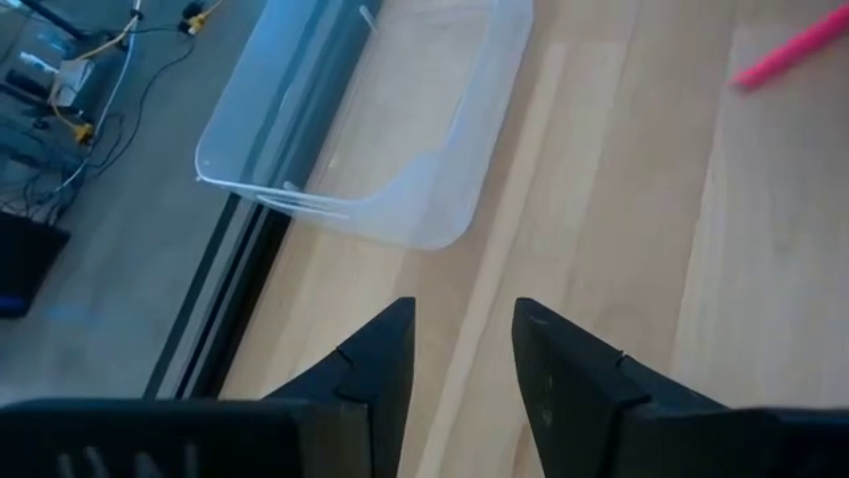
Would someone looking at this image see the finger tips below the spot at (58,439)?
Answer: no
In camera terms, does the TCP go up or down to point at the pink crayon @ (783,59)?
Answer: up
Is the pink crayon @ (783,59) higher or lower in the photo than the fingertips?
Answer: higher
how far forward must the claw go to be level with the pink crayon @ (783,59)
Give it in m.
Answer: 0.124 meters
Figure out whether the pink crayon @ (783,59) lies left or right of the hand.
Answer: right
